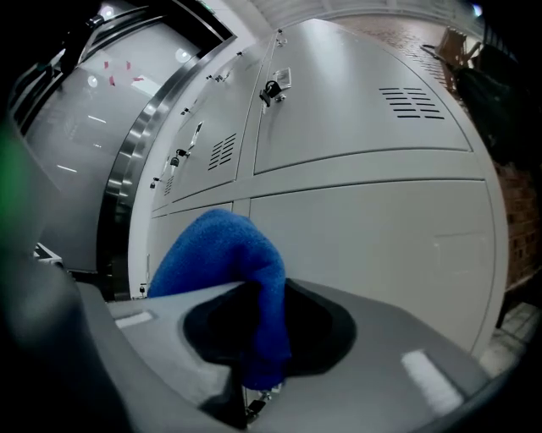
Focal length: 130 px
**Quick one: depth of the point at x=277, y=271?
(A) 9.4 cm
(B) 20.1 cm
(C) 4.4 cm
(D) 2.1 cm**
(A) 9.4 cm

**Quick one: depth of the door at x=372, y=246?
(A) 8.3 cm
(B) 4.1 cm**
(A) 8.3 cm

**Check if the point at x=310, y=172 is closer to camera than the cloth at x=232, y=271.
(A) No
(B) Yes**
(A) No

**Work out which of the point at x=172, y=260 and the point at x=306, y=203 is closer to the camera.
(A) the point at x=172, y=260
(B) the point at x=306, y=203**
(A) the point at x=172, y=260

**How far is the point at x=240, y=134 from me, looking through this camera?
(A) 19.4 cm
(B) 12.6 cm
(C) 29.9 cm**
(A) 19.4 cm

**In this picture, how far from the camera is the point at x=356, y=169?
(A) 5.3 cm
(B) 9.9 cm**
(B) 9.9 cm

